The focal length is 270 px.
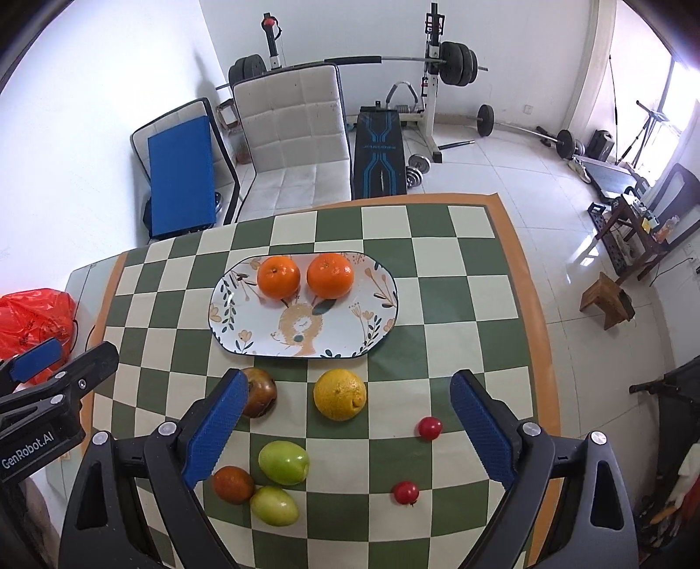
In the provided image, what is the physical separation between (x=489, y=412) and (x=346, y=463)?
0.923ft

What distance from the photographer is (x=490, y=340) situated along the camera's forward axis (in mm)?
347

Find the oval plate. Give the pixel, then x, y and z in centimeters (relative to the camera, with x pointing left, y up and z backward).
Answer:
(372,324), at (-3.3, -3.7, -36.4)

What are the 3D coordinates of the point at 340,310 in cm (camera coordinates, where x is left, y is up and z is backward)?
(1.0, -1.8, -38.0)

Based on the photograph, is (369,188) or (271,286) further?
(369,188)

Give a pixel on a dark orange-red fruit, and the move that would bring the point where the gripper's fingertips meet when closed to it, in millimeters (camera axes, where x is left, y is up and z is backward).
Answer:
[233, 482], offset (140, -189, -120)

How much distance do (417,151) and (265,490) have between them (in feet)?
6.570

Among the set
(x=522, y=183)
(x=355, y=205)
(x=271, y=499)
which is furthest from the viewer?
(x=522, y=183)

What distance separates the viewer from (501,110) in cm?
165.9

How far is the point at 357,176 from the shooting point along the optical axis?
138.1cm

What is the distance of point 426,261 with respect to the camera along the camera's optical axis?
1.351 ft

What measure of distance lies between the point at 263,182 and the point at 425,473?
3.580 feet

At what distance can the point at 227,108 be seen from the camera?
4.658ft

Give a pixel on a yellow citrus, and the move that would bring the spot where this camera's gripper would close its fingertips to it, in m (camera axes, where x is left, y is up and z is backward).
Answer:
[340, 394], offset (0.009, -0.069, -0.152)

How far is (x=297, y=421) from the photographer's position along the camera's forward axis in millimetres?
324

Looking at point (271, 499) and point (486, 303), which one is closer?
point (271, 499)

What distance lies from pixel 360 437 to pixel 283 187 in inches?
36.59

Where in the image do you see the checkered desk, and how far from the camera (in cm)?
(473, 307), 37.2 cm

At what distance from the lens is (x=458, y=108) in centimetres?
172.8

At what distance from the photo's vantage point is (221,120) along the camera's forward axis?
1456mm

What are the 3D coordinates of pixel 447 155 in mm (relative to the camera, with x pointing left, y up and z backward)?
(-713, 1016, -1645)
